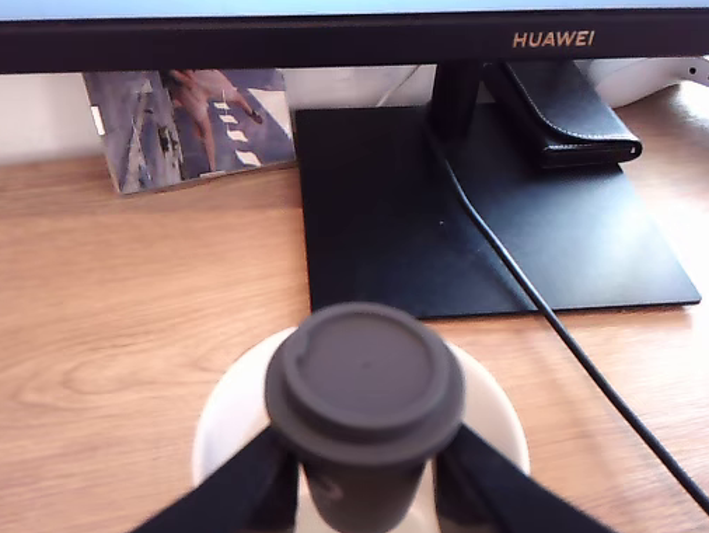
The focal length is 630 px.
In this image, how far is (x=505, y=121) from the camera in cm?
42.1

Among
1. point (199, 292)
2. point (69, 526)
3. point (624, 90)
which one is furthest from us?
point (624, 90)

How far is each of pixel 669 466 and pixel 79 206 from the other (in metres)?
0.319

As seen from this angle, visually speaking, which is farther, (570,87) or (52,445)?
(570,87)

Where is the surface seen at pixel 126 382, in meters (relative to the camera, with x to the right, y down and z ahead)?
(-0.098, 0.050, 0.271)

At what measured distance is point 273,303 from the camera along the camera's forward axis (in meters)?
0.310

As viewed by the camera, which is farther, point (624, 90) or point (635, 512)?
point (624, 90)

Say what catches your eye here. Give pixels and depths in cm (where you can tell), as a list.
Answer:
- red coffee cup (209, 431): 16.8 cm
- grey coffee capsule (366, 380)

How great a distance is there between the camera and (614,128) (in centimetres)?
38.4

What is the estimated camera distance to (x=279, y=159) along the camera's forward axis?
1.278 feet

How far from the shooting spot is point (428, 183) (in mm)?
373

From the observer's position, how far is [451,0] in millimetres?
248

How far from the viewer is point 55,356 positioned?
280mm

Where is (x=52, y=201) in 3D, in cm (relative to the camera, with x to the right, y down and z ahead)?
(-17.3, -3.7, 36.2)

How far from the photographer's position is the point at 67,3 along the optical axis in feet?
0.753

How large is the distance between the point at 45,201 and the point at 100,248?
5.8 cm

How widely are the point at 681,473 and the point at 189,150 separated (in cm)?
29.0

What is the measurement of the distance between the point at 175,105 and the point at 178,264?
9.1 centimetres
